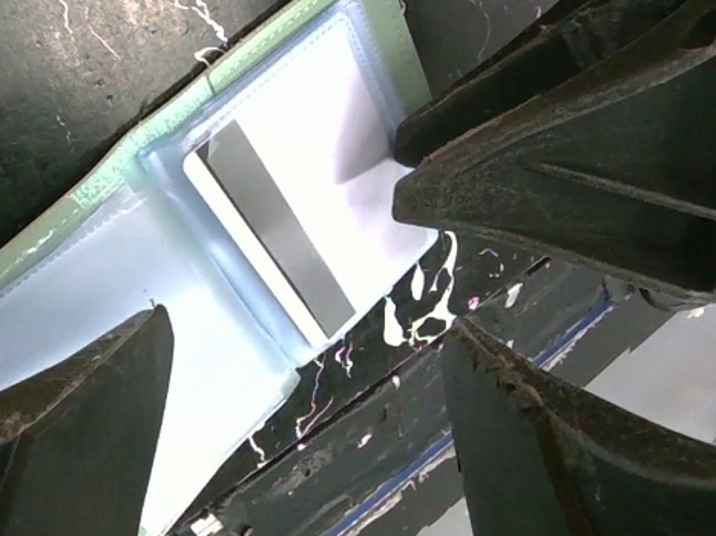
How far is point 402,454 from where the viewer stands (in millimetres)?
307

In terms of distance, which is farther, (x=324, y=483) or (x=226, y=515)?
(x=324, y=483)

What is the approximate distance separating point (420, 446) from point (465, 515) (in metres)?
0.087

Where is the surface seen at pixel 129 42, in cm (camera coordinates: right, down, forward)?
(-5.2, -5.1, 14.4)

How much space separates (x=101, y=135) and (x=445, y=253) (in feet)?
0.480

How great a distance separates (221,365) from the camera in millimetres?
192

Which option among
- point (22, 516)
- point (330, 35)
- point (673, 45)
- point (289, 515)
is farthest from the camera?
point (289, 515)

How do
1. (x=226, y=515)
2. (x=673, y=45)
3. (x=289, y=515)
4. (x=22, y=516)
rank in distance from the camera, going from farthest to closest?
1. (x=289, y=515)
2. (x=226, y=515)
3. (x=673, y=45)
4. (x=22, y=516)

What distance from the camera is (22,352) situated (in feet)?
0.497

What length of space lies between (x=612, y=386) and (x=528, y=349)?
0.436 feet

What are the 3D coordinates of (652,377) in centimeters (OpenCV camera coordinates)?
(20.8, 7.7, 48.8)

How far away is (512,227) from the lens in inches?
6.79

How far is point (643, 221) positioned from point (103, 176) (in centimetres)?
13.1

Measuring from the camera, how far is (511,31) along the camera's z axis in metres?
0.228

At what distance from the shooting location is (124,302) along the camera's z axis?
163 mm

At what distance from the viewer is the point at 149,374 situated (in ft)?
0.422

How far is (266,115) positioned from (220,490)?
137mm

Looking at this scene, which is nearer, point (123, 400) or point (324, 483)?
point (123, 400)

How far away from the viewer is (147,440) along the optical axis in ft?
0.417

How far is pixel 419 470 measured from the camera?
0.321 meters

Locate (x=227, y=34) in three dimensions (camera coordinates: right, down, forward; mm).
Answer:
(-32, -58, 159)

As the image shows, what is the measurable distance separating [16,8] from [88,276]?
0.061m

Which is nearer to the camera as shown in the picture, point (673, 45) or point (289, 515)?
point (673, 45)
